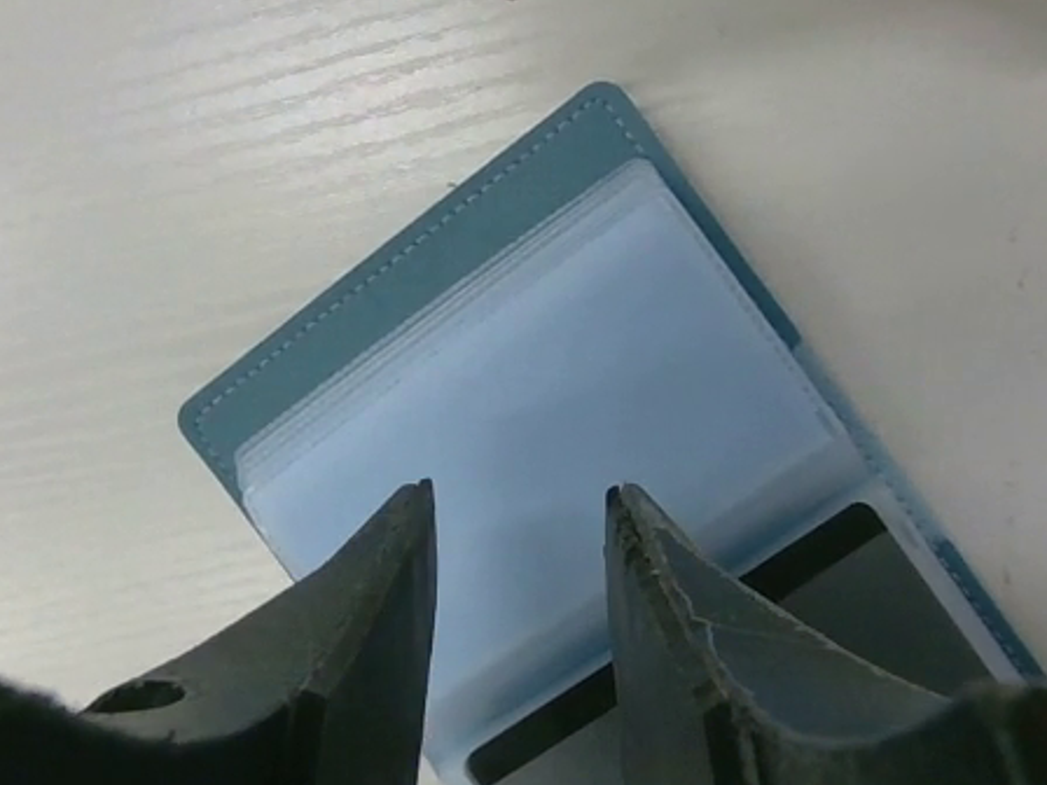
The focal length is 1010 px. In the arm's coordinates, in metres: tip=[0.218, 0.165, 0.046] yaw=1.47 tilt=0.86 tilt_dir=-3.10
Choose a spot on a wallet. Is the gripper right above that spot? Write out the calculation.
Wallet: at (550, 356)
Where the gripper would land: (546, 477)
Offset right in the image ≈ 0.000 m
Offset up in the image ≈ 0.021 m
Image right, in the arm's axes = (cos(yaw), sin(yaw)) = (cos(1.47), sin(1.47)) = (0.101, 0.995)
Image up, in the arm's axes = (-sin(yaw), cos(yaw)) = (-0.995, 0.101)
Move = offset right * image right + offset up * image up = 0.000 * (0.101, 0.995) + 0.021 * (-0.995, 0.101) = (-0.021, 0.002) m
New position = tip + move = (0.218, 0.165) + (-0.021, 0.002) = (0.197, 0.167) m
Length of the move = sqrt((-0.021)^2 + 0.002^2) = 0.021 m
Lined up (within 0.02 m)? 0.021 >= 0.02, so no
